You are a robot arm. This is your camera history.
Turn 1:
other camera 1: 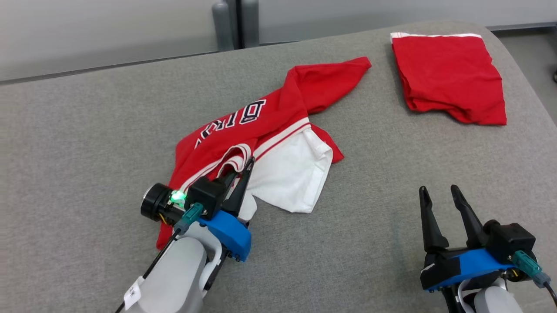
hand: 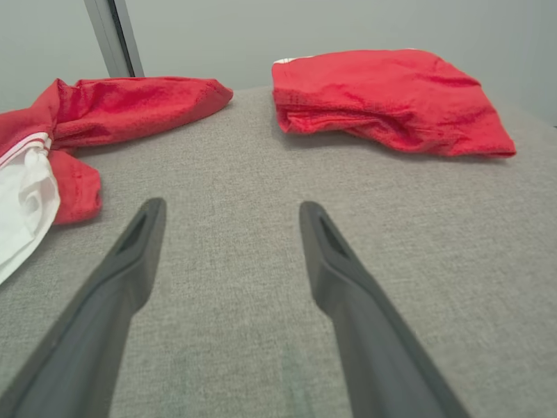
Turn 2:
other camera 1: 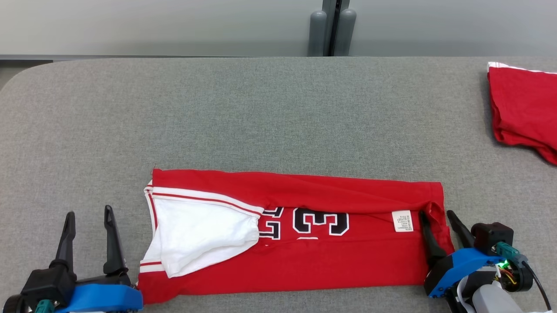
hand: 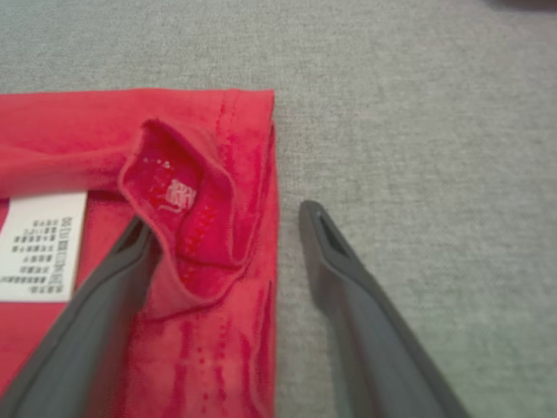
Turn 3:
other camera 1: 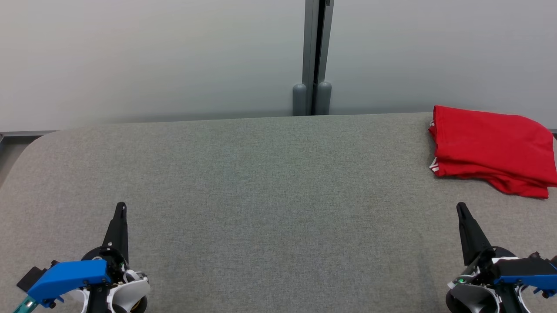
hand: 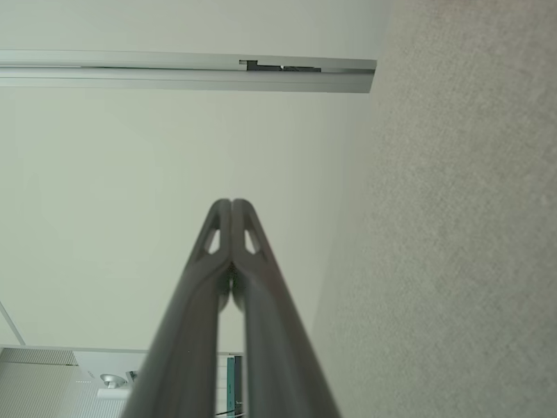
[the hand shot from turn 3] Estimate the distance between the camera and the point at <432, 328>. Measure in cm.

24.8

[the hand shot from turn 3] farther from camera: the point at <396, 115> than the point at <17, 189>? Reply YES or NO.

NO

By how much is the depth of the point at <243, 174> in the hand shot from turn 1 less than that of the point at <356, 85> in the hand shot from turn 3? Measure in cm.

44.1

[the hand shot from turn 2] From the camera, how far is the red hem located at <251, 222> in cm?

9.5

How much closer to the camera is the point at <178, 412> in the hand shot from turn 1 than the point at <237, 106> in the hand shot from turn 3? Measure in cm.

54.6

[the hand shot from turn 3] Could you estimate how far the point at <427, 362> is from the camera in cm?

25.4

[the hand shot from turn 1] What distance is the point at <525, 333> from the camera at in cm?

16.3

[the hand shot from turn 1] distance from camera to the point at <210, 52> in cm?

62.0

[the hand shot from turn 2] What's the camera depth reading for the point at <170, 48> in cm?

14.5

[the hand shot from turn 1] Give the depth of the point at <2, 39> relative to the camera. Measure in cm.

52.3

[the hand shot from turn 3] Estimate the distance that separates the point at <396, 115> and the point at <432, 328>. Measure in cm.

17.3

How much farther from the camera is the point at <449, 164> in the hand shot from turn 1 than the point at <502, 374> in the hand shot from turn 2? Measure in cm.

17.3

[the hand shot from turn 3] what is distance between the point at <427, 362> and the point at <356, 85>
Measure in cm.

55.7

